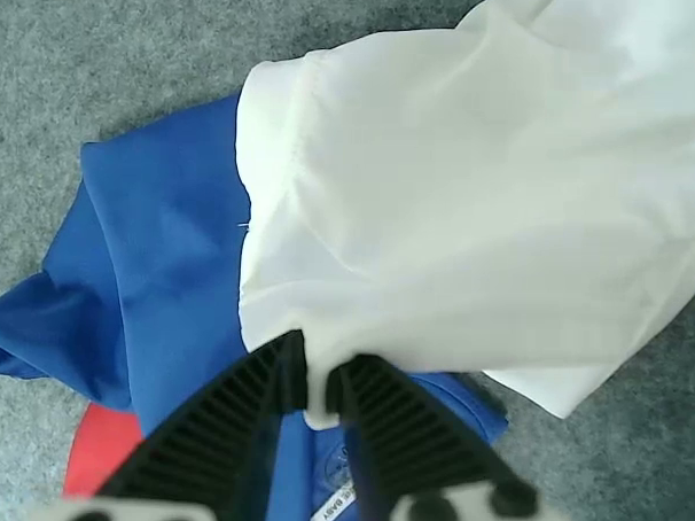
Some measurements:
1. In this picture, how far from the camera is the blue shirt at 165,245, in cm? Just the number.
24
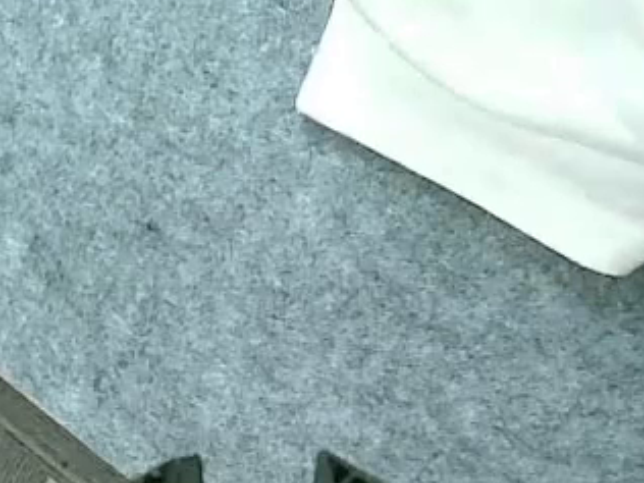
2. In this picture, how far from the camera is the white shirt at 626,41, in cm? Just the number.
23
